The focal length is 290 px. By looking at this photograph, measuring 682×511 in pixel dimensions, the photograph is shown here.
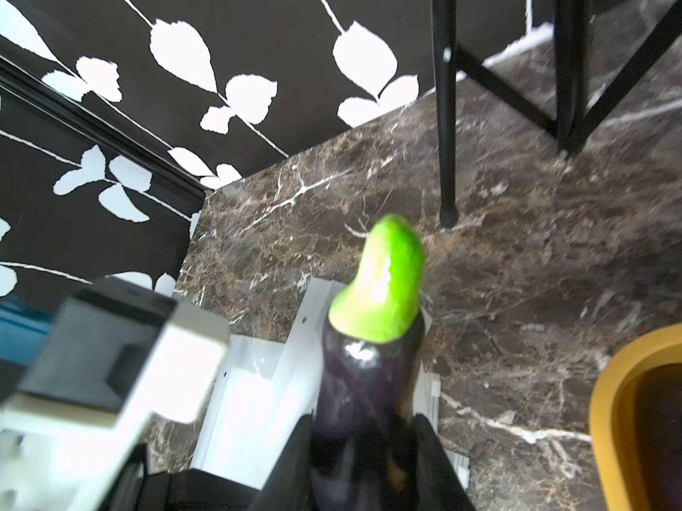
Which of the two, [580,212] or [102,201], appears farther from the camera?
[102,201]

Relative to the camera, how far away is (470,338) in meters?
0.243

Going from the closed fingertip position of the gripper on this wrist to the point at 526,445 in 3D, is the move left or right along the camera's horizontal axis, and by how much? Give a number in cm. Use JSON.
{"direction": "right", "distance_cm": 12.6}

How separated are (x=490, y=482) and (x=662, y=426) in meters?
0.111

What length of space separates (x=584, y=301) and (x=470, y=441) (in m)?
0.133

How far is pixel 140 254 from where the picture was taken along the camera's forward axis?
2.130 ft

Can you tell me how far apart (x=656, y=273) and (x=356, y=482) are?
248 mm

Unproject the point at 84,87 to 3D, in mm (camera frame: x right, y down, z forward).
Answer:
(-443, -272, 537)

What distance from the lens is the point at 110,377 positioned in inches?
3.28

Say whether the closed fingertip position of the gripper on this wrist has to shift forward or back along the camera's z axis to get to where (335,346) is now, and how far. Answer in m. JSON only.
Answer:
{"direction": "back", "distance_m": 0.018}

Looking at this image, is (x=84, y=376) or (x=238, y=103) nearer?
(x=84, y=376)

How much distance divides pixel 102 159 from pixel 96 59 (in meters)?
0.204

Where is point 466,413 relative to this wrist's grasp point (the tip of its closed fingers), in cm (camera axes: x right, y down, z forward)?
(9.5, 6.7, 13.1)

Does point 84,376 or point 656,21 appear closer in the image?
point 84,376

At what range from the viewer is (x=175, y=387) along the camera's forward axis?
0.088 meters

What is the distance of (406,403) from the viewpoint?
76 millimetres

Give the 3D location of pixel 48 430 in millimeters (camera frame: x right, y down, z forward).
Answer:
(-75, 42, 78)

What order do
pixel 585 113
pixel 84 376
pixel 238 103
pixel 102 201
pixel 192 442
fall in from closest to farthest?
pixel 84 376, pixel 585 113, pixel 192 442, pixel 238 103, pixel 102 201

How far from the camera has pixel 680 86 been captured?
217mm

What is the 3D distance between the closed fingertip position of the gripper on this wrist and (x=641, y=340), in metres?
0.147

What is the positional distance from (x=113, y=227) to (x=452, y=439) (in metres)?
0.708

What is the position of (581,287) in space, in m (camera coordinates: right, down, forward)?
(0.186, 0.023, 0.208)

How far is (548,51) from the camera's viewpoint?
303 mm

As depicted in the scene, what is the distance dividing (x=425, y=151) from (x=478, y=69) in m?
0.168

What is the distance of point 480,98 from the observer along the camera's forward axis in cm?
33.5

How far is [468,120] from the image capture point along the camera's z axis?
333mm

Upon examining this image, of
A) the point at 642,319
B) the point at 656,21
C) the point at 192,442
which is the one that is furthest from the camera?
the point at 192,442
